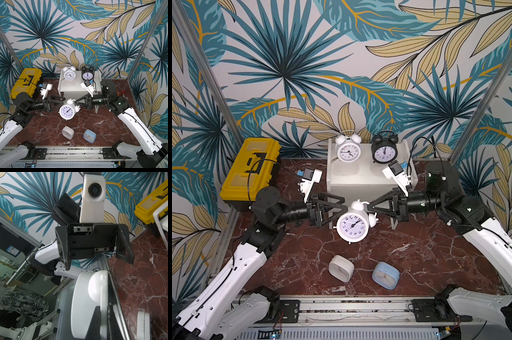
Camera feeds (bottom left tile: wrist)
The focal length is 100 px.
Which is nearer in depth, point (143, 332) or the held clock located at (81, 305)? held clock located at (81, 305)
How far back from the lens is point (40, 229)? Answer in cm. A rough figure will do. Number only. 72
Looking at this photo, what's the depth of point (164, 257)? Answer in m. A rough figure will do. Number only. 0.42
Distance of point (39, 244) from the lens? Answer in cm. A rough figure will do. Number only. 76
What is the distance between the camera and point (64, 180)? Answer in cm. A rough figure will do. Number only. 55
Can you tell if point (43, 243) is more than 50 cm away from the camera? Yep
